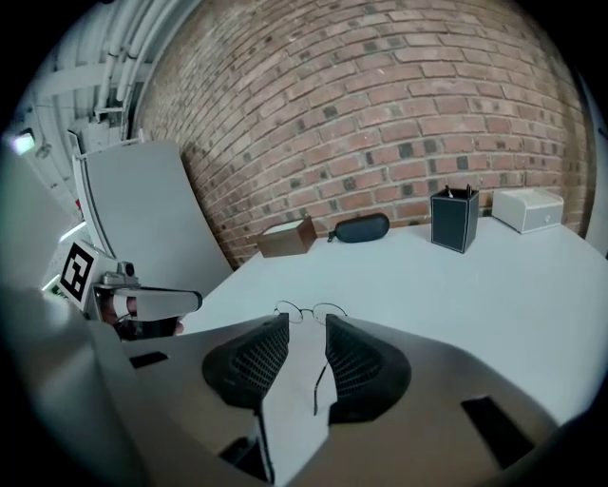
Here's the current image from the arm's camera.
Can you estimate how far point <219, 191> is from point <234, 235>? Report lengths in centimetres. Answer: 25.5
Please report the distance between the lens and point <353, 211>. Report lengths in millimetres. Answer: 474
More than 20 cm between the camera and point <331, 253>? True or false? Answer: true
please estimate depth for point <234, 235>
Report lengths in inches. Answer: 30.6
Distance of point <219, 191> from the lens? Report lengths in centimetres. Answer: 66.0
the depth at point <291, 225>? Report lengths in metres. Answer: 0.499
